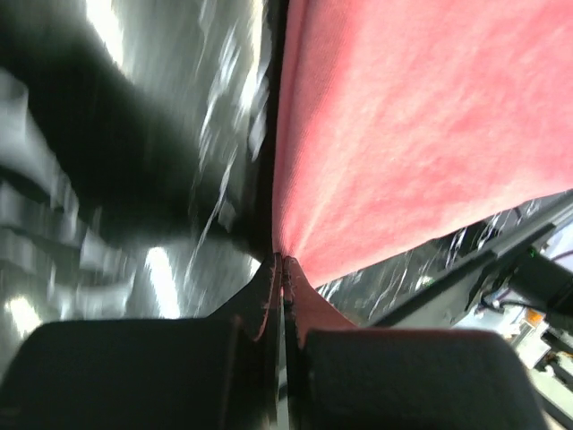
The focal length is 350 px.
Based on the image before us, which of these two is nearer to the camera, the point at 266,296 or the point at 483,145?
the point at 266,296

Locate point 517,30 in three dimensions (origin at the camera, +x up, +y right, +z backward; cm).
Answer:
(10.2, 12.5, -18.7)

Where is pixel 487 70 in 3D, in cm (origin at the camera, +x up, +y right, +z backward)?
(8.2, 11.1, -19.2)

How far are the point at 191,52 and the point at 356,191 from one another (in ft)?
0.373

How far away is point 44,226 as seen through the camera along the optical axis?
0.320 feet

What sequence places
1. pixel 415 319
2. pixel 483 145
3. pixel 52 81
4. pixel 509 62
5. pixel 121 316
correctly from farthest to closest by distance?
pixel 415 319, pixel 483 145, pixel 509 62, pixel 121 316, pixel 52 81

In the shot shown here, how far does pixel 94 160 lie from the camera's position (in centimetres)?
9.6

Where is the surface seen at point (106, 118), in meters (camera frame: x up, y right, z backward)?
(0.027, -0.048, -0.092)

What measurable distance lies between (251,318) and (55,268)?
0.069m

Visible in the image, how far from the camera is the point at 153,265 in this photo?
0.418 ft

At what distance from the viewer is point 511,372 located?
31mm

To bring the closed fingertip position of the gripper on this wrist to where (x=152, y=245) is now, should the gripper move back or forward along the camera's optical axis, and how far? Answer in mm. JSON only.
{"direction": "back", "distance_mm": 27}

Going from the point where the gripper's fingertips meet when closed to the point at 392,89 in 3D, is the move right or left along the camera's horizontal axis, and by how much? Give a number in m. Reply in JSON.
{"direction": "right", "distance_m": 0.051}

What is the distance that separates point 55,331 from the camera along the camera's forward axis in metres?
0.033

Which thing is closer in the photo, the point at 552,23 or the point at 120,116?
the point at 120,116

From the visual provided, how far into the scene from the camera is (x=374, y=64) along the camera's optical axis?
0.147m

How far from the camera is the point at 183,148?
11.0 centimetres

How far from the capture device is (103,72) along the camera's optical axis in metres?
0.086

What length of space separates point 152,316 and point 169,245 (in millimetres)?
35

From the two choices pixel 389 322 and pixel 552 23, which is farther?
pixel 389 322

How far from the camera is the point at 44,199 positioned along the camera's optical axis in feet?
0.307

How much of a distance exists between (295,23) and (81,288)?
0.110 meters

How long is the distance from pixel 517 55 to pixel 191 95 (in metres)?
0.197

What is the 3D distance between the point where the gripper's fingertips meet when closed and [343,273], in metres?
0.073

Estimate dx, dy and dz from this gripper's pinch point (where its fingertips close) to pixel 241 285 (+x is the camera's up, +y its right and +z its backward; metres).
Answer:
(-0.012, -0.020, -0.015)

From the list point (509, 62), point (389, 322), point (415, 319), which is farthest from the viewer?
point (415, 319)

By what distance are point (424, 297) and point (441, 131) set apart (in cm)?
21.3
